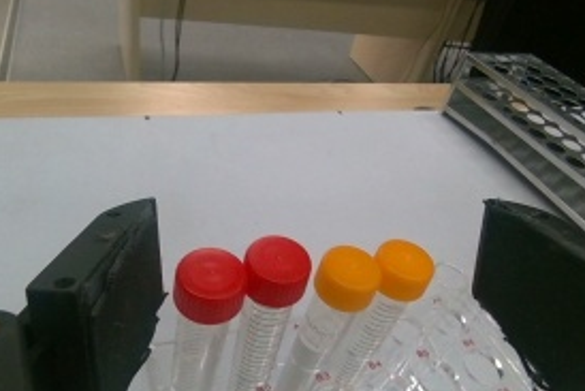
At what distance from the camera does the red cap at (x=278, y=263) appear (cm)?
13.9 cm

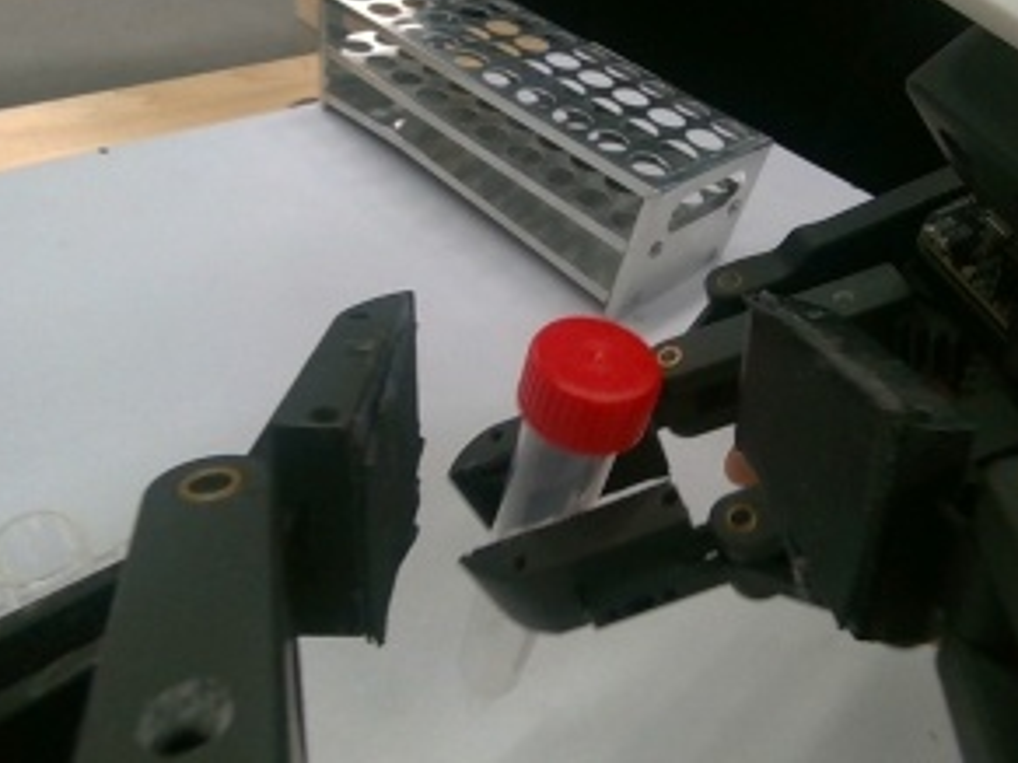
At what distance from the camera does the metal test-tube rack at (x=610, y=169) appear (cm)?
33.3 cm

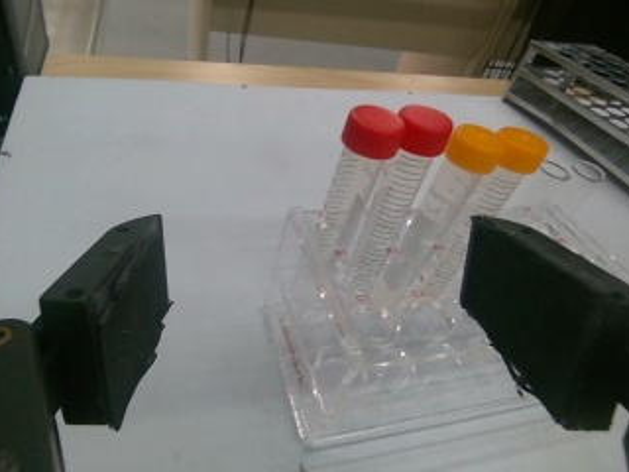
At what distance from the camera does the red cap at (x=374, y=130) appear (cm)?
14.4 cm

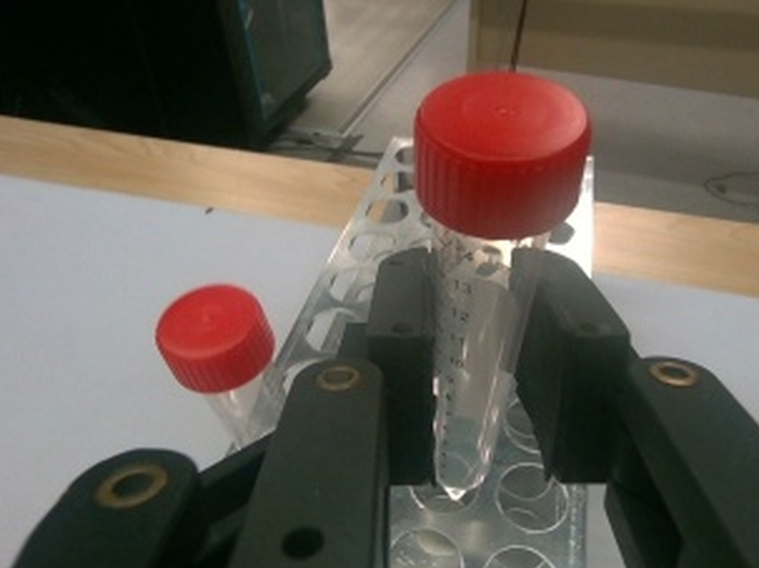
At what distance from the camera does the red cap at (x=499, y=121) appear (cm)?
5.4 cm

